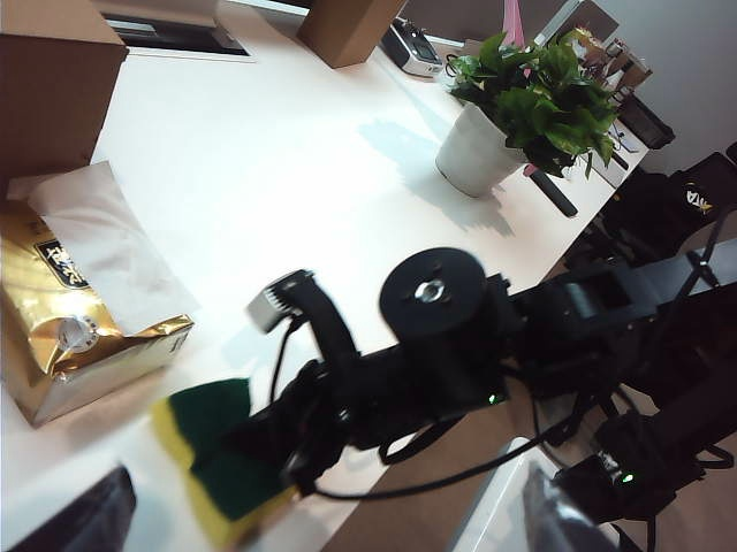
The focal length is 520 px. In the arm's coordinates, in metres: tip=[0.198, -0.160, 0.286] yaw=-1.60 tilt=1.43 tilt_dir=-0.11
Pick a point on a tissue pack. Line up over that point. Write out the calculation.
Tissue pack: pixel (80, 334)
Where the gripper would land: below the picture
Offset right in the picture ≈ -0.081 m
Offset up in the picture ≈ 0.168 m
Picture right, in the arm's axes = (cos(yaw), sin(yaw)) = (cos(-1.60), sin(-1.60)) = (-0.029, -1.000)
Picture up, in the arm's axes = (-sin(yaw), cos(yaw)) = (1.000, -0.029)
Move = offset right · picture right + offset up · picture up = -0.081 · (-0.029, -1.000) + 0.168 · (1.000, -0.029) = (0.170, 0.076) m
New position = tip + move = (0.198, -0.160) + (0.170, 0.076) = (0.368, -0.084) m
Length of the move = √(0.170² + 0.076²) = 0.186 m
Lined up already (within 0.02 m)? 0.186 ≥ 0.02, so no
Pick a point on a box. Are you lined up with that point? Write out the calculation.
Box: pixel (47, 79)
Where the gripper would land: below the picture
Offset right in the picture ≈ -0.155 m
Offset up in the picture ≈ 0.256 m
Picture right, in the arm's axes = (cos(yaw), sin(yaw)) = (cos(-1.60), sin(-1.60)) = (-0.029, -1.000)
Picture up, in the arm's axes = (-sin(yaw), cos(yaw)) = (1.000, -0.029)
Move = offset right · picture right + offset up · picture up = -0.155 · (-0.029, -1.000) + 0.256 · (1.000, -0.029) = (0.260, 0.148) m
New position = tip + move = (0.198, -0.160) + (0.260, 0.148) = (0.458, -0.012) m
Length of the move = √(0.260² + 0.148²) = 0.299 m
Lined up (within 0.02 m)? 0.299 ≥ 0.02, so no
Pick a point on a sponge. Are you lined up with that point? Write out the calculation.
Sponge: pixel (225, 459)
Where the gripper would land: below the picture
Offset right in the picture ≈ 0.032 m
Offset up in the picture ≈ 0.151 m
Picture right, in the arm's axes = (cos(yaw), sin(yaw)) = (cos(-1.60), sin(-1.60)) = (-0.029, -1.000)
Picture up, in the arm's axes = (-sin(yaw), cos(yaw)) = (1.000, -0.029)
Move = offset right · picture right + offset up · picture up = 0.032 · (-0.029, -1.000) + 0.151 · (1.000, -0.029) = (0.150, -0.036) m
New position = tip + move = (0.198, -0.160) + (0.150, -0.036) = (0.348, -0.196) m
Length of the move = √(0.150² + (-0.036)²) = 0.154 m
Lined up (within 0.02 m)? 0.154 ≥ 0.02, so no
